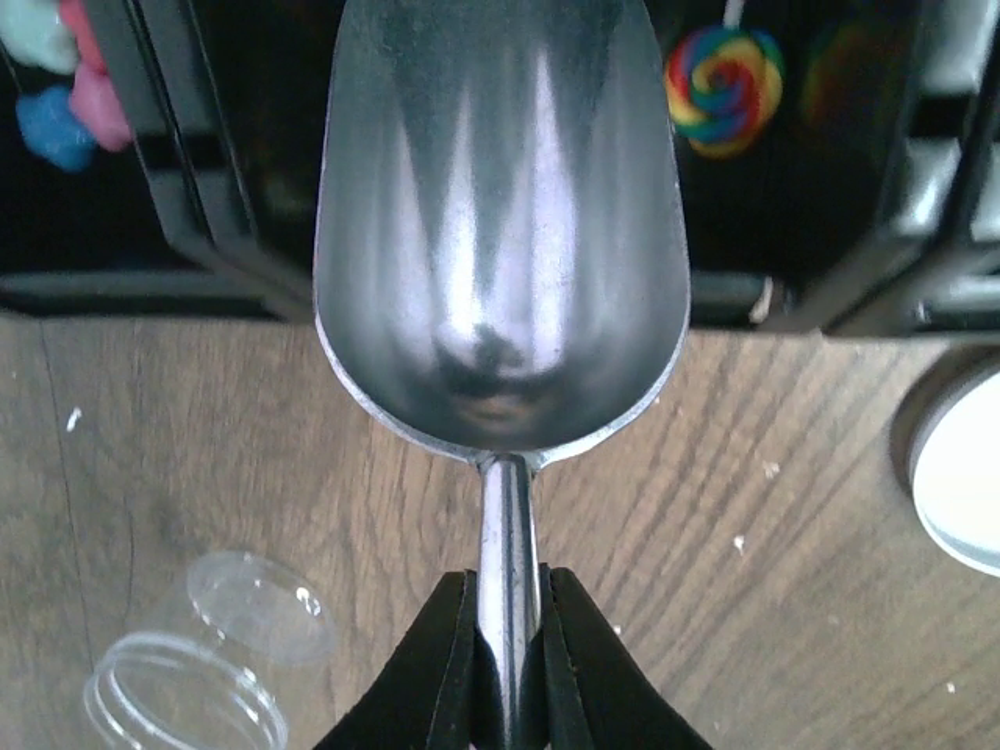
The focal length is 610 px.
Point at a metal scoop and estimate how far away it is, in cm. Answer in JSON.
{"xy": [500, 235], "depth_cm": 10.4}
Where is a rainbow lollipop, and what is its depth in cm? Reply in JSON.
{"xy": [724, 91], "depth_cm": 13.9}
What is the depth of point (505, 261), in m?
0.103
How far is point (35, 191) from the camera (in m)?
0.205
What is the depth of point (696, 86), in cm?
14.0
